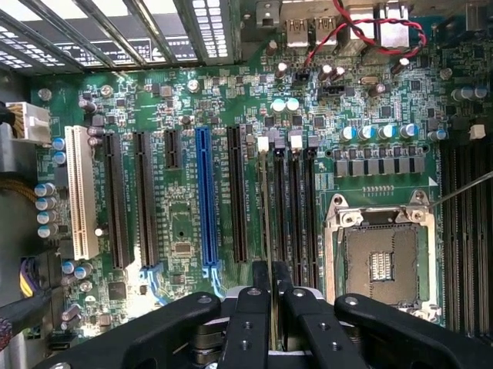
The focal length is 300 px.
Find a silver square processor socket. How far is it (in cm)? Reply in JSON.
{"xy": [378, 262], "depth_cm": 20.8}
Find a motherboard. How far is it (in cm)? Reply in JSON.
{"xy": [178, 207], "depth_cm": 20.8}
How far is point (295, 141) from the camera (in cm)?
18.6
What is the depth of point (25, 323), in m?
0.145
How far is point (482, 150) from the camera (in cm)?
20.0
